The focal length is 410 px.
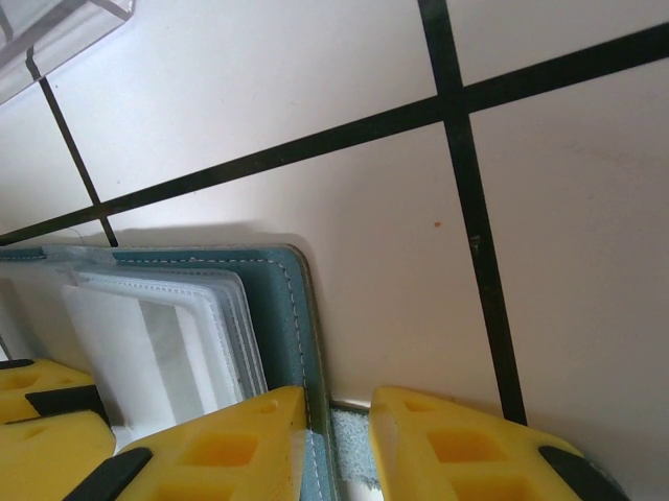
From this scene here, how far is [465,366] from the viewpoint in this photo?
0.253 ft

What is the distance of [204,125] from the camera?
0.281 feet

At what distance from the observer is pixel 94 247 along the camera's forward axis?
0.388 ft

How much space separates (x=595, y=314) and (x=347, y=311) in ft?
0.144

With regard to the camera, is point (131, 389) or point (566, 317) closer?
point (566, 317)

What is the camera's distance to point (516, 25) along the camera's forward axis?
0.054 m

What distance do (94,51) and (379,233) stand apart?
0.254 feet

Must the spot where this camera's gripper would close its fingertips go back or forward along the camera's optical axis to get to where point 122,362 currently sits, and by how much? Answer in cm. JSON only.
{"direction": "forward", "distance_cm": 1.9}

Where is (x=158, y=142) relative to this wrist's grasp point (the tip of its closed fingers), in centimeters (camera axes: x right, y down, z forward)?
(-4.2, -6.0, 0.1)

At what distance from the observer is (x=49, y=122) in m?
0.111

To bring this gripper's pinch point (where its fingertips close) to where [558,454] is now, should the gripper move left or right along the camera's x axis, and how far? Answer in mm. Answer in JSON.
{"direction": "right", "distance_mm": 31}

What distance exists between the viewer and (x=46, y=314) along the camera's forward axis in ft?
0.445

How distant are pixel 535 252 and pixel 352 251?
1.26 inches

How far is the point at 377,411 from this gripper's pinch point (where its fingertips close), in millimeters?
11

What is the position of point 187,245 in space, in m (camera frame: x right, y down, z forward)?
(-0.036, -0.002, 0.102)

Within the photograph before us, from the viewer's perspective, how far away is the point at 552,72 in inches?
2.15

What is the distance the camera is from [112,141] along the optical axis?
10.1 centimetres

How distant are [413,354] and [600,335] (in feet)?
0.106

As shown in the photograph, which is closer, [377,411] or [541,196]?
[541,196]

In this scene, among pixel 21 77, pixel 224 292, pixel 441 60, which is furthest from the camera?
pixel 21 77

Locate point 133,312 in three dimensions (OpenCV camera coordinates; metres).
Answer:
(-0.049, 0.014, 0.100)

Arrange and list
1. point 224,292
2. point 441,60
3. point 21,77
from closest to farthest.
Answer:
1. point 441,60
2. point 224,292
3. point 21,77

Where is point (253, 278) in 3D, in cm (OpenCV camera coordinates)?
(-1.7, 0.5, 8.7)

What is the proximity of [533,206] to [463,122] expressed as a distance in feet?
0.054

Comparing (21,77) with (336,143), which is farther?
(21,77)

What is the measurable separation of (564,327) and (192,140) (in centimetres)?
8.0

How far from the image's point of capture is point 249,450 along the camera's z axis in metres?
0.070
